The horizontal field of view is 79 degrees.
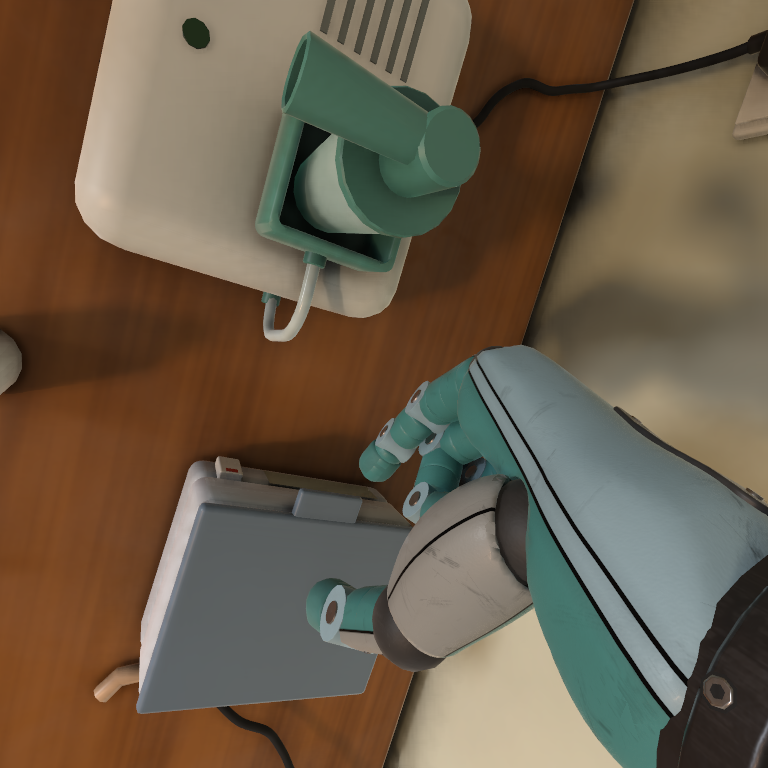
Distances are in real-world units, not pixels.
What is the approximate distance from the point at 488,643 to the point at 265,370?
0.953 feet

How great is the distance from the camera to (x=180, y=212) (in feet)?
0.613

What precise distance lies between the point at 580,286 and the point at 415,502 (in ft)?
0.940

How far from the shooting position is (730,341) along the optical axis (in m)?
0.274

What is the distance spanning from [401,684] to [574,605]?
427 millimetres

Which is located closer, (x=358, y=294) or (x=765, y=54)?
(x=358, y=294)

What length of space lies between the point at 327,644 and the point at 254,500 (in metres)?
0.106

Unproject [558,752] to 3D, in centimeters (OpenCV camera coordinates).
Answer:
(11.9, 25.0, 31.5)

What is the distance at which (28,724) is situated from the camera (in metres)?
0.289

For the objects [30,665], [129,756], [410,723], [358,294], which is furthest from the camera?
[410,723]

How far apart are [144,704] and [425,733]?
0.292 meters

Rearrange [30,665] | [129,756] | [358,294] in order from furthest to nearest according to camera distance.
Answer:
[129,756], [30,665], [358,294]

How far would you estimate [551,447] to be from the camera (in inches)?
3.68

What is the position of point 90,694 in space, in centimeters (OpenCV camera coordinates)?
(-19.1, 20.2, 30.2)

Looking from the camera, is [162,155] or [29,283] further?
[29,283]

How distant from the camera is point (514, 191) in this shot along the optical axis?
1.163ft

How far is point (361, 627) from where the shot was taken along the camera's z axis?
12.8 cm

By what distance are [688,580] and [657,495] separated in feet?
0.045

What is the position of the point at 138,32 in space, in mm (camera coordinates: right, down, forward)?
(-90, -128, 169)

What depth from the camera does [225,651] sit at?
0.842ft

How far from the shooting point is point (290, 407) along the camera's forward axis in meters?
0.316

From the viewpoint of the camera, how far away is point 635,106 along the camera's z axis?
366mm

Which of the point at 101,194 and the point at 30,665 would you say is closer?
the point at 101,194
